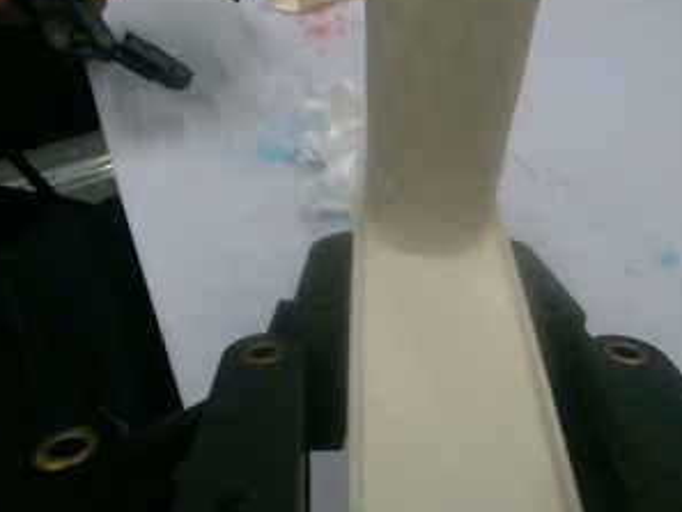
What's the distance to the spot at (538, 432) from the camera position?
6.6 cm.

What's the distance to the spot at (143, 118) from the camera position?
33.0 cm.

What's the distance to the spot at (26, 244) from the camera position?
32.9 cm.

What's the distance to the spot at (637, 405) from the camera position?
5.9 cm.

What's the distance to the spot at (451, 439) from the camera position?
6.7 cm.

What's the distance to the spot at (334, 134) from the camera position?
30.4 cm.

